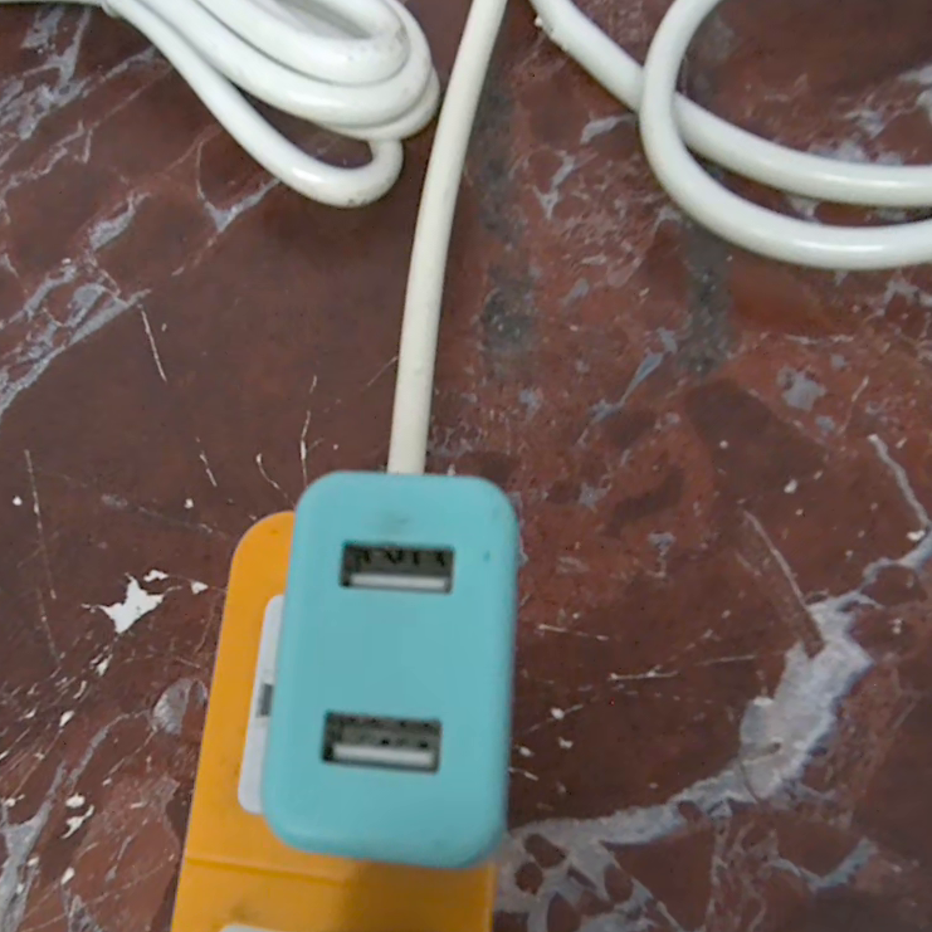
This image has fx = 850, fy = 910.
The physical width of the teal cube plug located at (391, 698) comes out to 2.5 cm.
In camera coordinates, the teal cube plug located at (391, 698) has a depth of 9.1 cm.
